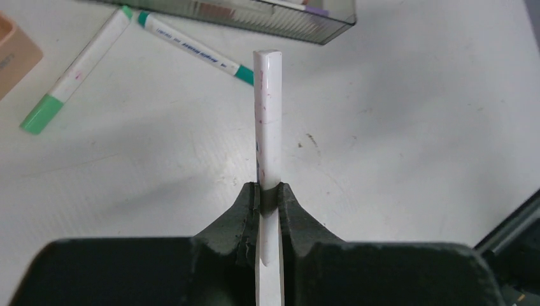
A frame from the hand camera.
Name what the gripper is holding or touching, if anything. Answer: A slim white pen or marker
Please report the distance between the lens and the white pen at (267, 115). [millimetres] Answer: 124 millimeters
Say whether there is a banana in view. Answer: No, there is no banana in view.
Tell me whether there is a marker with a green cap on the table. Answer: Yes, a marker with a green cap is lying on the table.
